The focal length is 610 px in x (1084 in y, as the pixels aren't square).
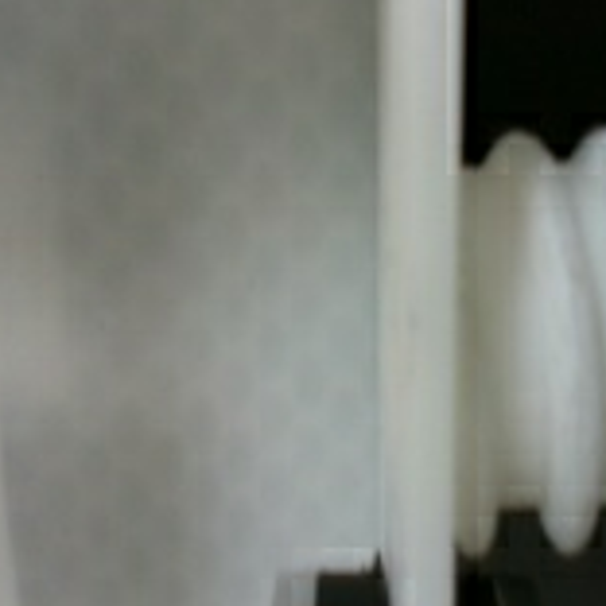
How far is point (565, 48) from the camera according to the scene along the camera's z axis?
0.09m

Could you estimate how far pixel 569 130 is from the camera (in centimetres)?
8.8

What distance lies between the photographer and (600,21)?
0.279 ft

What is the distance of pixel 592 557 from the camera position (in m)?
0.10

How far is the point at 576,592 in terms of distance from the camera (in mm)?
100

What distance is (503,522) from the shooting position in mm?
99
